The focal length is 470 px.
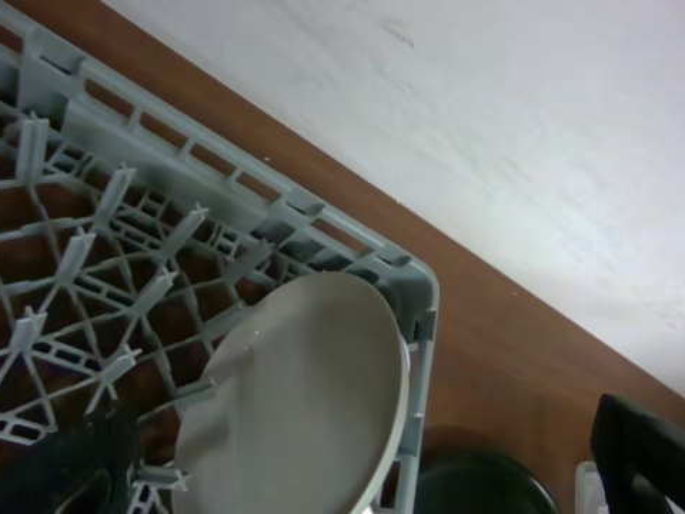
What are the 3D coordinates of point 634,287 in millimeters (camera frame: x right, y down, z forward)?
(409, 43, 622)

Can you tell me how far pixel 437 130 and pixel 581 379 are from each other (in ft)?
1.536

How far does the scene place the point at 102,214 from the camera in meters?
0.355

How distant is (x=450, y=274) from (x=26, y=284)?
1.471 feet

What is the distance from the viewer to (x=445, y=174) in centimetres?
52.7

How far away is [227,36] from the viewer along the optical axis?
44.4cm

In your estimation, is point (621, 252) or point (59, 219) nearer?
point (59, 219)

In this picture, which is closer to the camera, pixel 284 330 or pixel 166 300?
pixel 284 330

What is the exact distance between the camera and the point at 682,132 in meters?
0.409

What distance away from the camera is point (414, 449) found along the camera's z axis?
0.350 meters

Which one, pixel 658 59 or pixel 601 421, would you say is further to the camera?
pixel 658 59

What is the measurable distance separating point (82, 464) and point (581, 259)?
0.631 metres

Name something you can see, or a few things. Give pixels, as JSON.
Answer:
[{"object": "plate", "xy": [313, 386]}]

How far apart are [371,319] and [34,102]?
28.8cm

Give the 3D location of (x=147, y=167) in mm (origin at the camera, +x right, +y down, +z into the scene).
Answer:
(-154, -71, 375)

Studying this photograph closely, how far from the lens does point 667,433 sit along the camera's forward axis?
7.2 cm

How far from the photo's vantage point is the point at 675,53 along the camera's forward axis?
35.4 centimetres

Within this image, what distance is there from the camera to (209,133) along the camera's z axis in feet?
1.179
